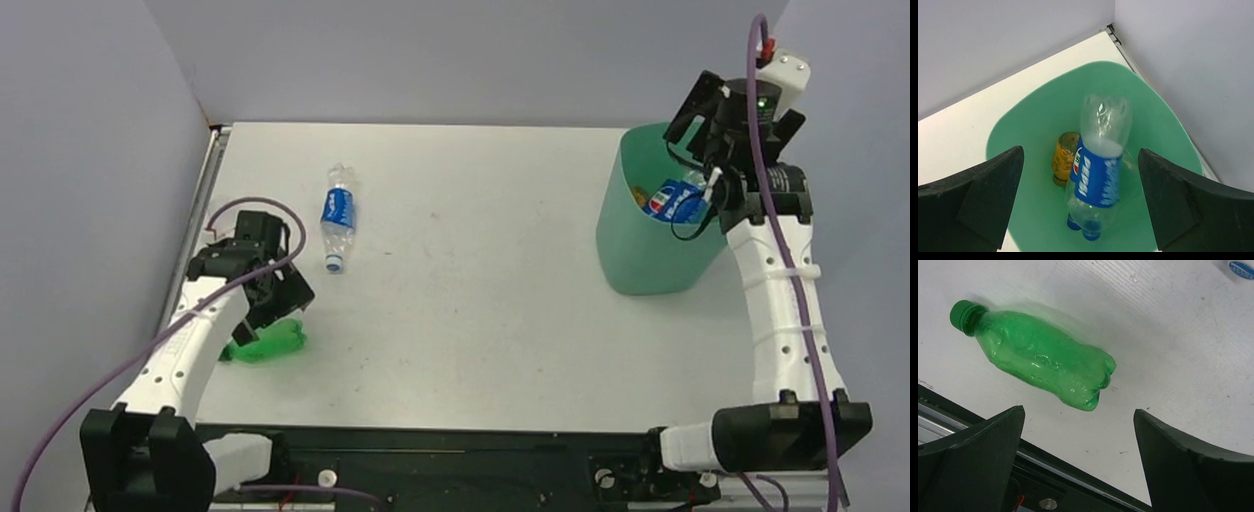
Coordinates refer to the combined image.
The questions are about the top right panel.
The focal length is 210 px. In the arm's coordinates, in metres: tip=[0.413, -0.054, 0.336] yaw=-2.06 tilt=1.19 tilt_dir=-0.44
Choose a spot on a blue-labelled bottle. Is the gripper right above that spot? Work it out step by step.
Blue-labelled bottle: at (1099, 178)
Where the gripper would land: (1094, 171)
Error right in the picture: about 0.007 m
Error up in the picture: about -0.010 m
Picture right, in the arm's axes = (cos(yaw), sin(yaw)) = (cos(-2.06), sin(-2.06)) = (-0.470, -0.883)
Picture up, in the arm's axes = (-sin(yaw), cos(yaw)) = (0.883, -0.470)
Move = error right * picture right + error up * picture up = 0.007 * (-0.470, -0.883) + (-0.010) * (0.883, -0.470) = (-0.012, -0.001) m
New position = tip + move = (0.413, -0.054) + (-0.012, -0.001) = (0.401, -0.055) m
Distance to move = sqrt((-0.012)^2 + (-0.001)^2) = 0.012 m
Lined up (within 0.02 m)? 0.012 < 0.02, so yes
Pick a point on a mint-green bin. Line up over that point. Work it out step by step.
Mint-green bin: at (1023, 131)
Where the gripper would land: (1094, 171)
Error right in the picture: about -0.098 m
Error up in the picture: about 0.054 m
Picture right, in the arm's axes = (cos(yaw), sin(yaw)) = (cos(-2.06), sin(-2.06)) = (-0.470, -0.883)
Picture up, in the arm's axes = (-sin(yaw), cos(yaw)) = (0.883, -0.470)
Move = error right * picture right + error up * picture up = -0.098 * (-0.470, -0.883) + 0.054 * (0.883, -0.470) = (0.094, 0.061) m
New position = tip + move = (0.413, -0.054) + (0.094, 0.061) = (0.507, 0.007) m
Distance to move = sqrt(0.094^2 + 0.061^2) = 0.112 m
Lined up to begin with (within 0.02 m)? 0.112 >= 0.02, so no
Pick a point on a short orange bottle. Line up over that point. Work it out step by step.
Short orange bottle: at (1064, 157)
Where the gripper would land: (1094, 171)
Error right in the picture: about -0.060 m
Error up in the picture: about 0.032 m
Picture right, in the arm's axes = (cos(yaw), sin(yaw)) = (cos(-2.06), sin(-2.06)) = (-0.470, -0.883)
Picture up, in the arm's axes = (-sin(yaw), cos(yaw)) = (0.883, -0.470)
Move = error right * picture right + error up * picture up = -0.060 * (-0.470, -0.883) + 0.032 * (0.883, -0.470) = (0.056, 0.038) m
New position = tip + move = (0.413, -0.054) + (0.056, 0.038) = (0.469, -0.016) m
Distance to move = sqrt(0.056^2 + 0.038^2) = 0.068 m
Lined up to begin with (within 0.02 m)? 0.068 >= 0.02, so no
